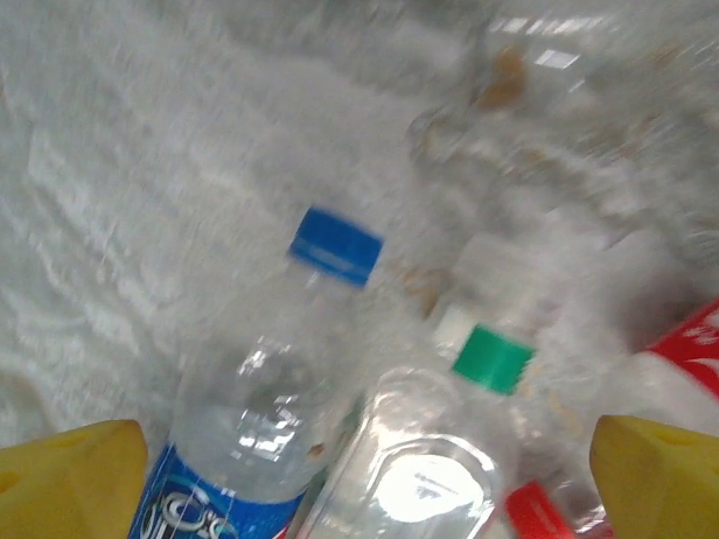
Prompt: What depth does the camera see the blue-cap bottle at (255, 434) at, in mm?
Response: 163 millimeters.

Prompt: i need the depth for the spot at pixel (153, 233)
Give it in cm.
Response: 19.4 centimeters.

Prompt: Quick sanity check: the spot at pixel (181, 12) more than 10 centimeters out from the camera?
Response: Yes.

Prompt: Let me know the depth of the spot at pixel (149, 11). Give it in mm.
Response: 183 millimeters.

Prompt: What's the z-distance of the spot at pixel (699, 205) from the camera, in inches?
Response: 7.6 inches.

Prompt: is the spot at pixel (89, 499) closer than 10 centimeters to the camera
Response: Yes.

